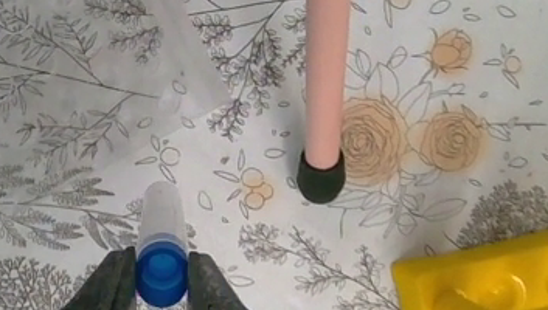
spatial distance the surface at (34, 64) to the surface at (491, 177) (cm) = 20.6
the surface at (162, 166) camera depth (cm) = 27.9
point-to-point distance the surface at (472, 245)–the surface at (474, 61) (cm) = 8.2
closer one (the surface at (474, 61), the surface at (34, 64)) = surface at (34, 64)
direct distance the surface at (118, 217)–the surface at (162, 166) (cm) = 2.8
